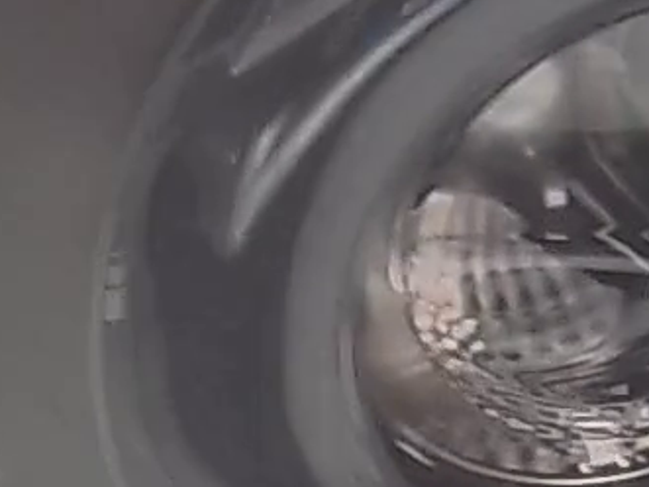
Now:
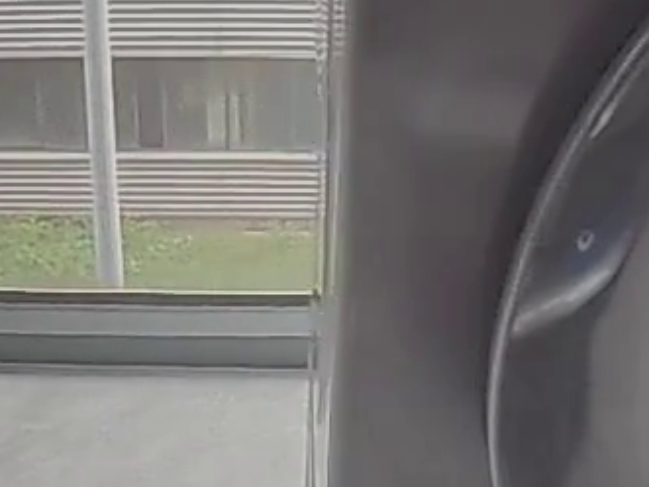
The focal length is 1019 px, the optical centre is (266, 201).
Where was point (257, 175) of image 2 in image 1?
hidden
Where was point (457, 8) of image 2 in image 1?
[41, 3]
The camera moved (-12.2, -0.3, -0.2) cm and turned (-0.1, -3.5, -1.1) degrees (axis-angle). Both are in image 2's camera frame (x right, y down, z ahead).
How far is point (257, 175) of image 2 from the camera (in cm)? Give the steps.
Same point in image 1: hidden, so can't triangulate
Depth ≈ 119.8 cm
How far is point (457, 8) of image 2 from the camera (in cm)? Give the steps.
Same point in image 1: (41, 3)
Lens distortion: small
Corrected for the turn = (41, 3) rotated by (0.1, 3.5, 1.1) degrees = (109, 0)
Shift in x = 109 - 457 = -348 px
Pixels from centre = 109 - 266 = -157 px
Depth = (focal length * move right - pixels from centre * move ahead) / shift = (1019 * (-12.2) - (-157) * (-0.2)) / (-348) = (-12431.8 - 31.4) / (-348) = -12463.2 / (-348) = 35.8 cm
